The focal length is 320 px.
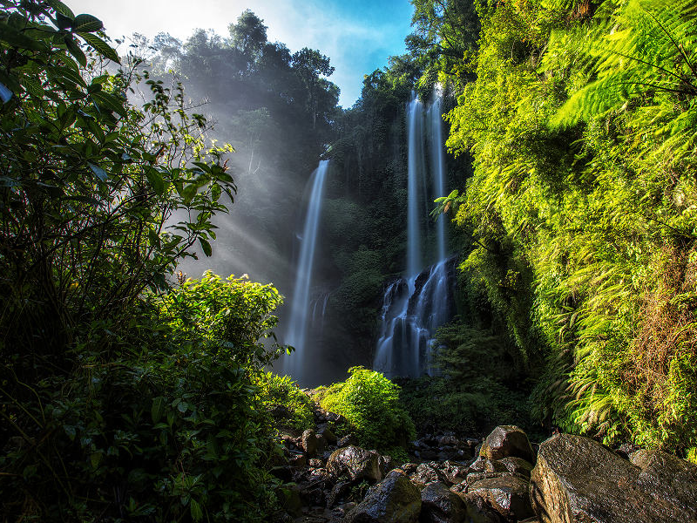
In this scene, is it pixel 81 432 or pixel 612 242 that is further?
pixel 612 242

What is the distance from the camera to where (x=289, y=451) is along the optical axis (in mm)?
4708

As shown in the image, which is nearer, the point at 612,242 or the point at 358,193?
the point at 612,242

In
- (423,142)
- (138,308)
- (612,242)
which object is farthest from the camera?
(423,142)

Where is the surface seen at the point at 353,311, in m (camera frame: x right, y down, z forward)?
(0.33, 3.11, 19.80)

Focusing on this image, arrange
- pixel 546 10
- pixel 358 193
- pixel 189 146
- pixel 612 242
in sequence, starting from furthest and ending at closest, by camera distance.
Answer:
pixel 358 193
pixel 546 10
pixel 612 242
pixel 189 146

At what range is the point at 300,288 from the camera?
2414 cm

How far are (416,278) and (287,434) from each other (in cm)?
1371

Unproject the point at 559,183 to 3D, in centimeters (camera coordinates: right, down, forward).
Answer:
(328, -121, 481)

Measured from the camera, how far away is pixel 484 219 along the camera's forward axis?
7977 millimetres

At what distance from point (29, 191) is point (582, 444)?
16.5 feet

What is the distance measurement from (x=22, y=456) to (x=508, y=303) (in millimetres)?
8733

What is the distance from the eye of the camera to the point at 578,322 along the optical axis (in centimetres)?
456

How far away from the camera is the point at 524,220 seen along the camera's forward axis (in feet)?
19.4

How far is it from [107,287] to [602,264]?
495 centimetres

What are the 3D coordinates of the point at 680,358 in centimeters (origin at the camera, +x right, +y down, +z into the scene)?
(315, 92, 290)

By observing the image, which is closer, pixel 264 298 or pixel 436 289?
pixel 264 298

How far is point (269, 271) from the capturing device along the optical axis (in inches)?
924

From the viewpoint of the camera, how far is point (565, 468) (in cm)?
307

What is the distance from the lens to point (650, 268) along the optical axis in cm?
322

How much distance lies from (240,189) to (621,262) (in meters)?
22.8

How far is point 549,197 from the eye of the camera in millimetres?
4992

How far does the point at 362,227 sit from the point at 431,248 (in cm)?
657
